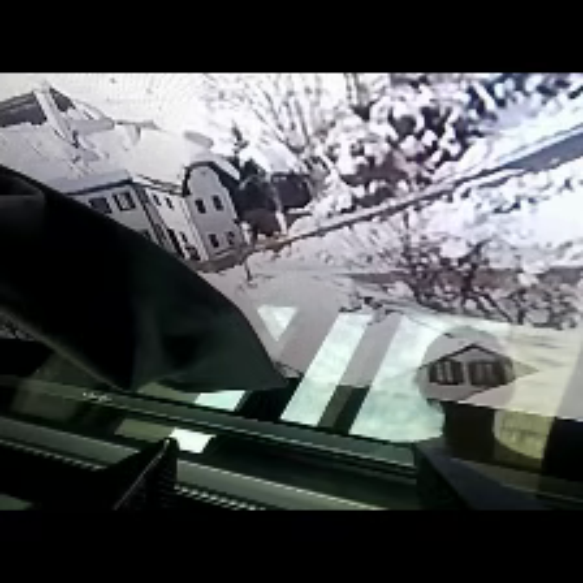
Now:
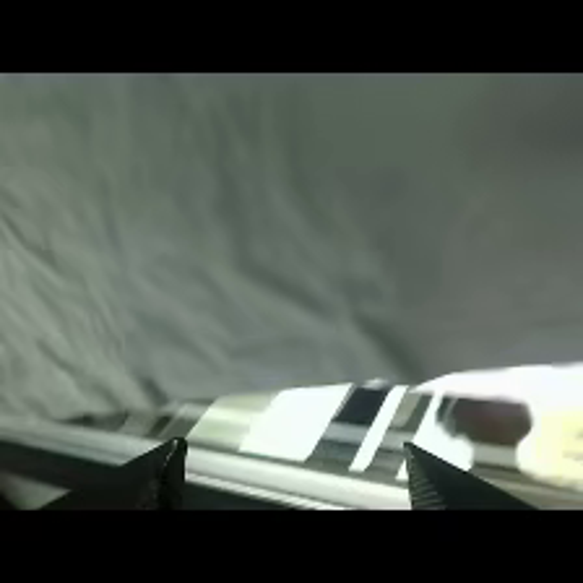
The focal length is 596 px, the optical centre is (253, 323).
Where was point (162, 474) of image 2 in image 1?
on the gripper
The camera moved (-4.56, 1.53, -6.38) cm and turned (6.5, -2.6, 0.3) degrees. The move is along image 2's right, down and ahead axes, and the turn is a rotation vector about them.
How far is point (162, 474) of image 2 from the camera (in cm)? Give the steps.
Same point in image 1: it moves with the camera, so can't triangulate
Depth ≈ 16.8 cm
